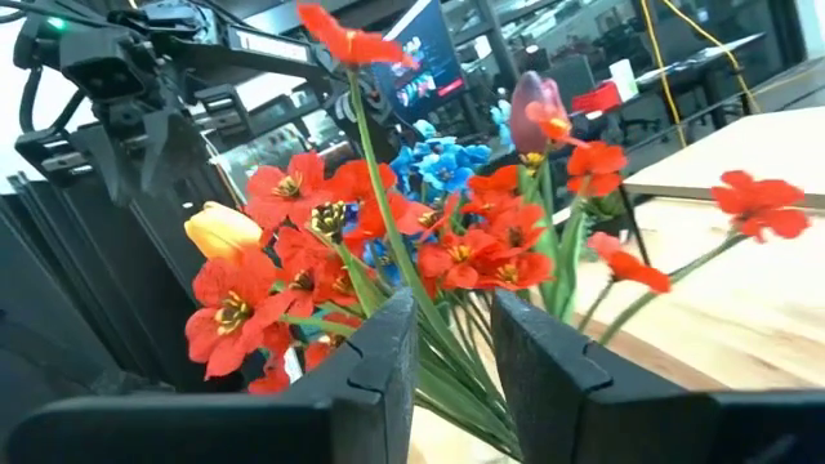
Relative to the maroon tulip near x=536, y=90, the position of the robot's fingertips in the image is lower.
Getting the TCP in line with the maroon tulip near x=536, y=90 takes 5.7 centimeters to the right and 4.7 centimeters up.
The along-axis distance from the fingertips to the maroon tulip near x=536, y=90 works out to 16.1 centimeters.
